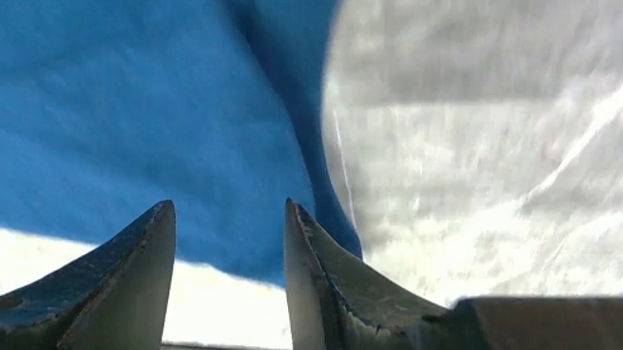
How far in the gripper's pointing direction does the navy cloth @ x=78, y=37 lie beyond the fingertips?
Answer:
Approx. 57 millimeters.
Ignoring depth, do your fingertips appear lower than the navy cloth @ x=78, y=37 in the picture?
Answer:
Yes.
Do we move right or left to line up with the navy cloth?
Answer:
It's left for the navy cloth.
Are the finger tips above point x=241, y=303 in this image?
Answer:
Yes.
